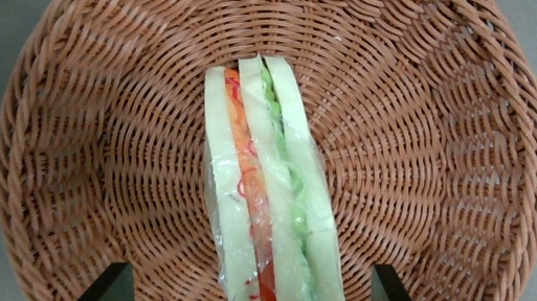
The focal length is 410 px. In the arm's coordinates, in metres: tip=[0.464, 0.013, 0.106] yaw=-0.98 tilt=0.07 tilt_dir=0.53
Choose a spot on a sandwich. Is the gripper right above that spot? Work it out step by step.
Sandwich: pixel (269, 230)
Where the gripper would land: (255, 271)
Error right in the picture ≈ 0.006 m
Error up in the picture ≈ 0.016 m
Picture right, in the arm's axes = (cos(yaw), sin(yaw)) = (cos(-0.98), sin(-0.98)) = (0.557, -0.830)
Picture up, in the arm's axes = (-sin(yaw), cos(yaw)) = (0.830, 0.557)
Move = error right · picture right + error up · picture up = 0.006 · (0.557, -0.830) + 0.016 · (0.830, 0.557) = (0.017, 0.004) m
New position = tip + move = (0.464, 0.013) + (0.017, 0.004) = (0.481, 0.017) m
Length of the move = √(0.017² + 0.004²) = 0.017 m
Lined up (within 0.02 m)? 0.017 < 0.02, so yes
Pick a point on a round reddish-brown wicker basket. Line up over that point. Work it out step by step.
Round reddish-brown wicker basket: pixel (440, 94)
Where the gripper would land: (255, 271)
Error right in the picture ≈ 0.108 m
Error up in the picture ≈ 0.071 m
Picture right, in the arm's axes = (cos(yaw), sin(yaw)) = (cos(-0.98), sin(-0.98)) = (0.557, -0.830)
Picture up, in the arm's axes = (-sin(yaw), cos(yaw)) = (0.830, 0.557)
Move = error right · picture right + error up · picture up = 0.108 · (0.557, -0.830) + 0.071 · (0.830, 0.557) = (0.119, -0.050) m
New position = tip + move = (0.464, 0.013) + (0.119, -0.050) = (0.583, -0.037) m
Length of the move = √(0.119² + (-0.050)²) = 0.129 m
Already lined up (within 0.02 m)? 0.129 ≥ 0.02, so no
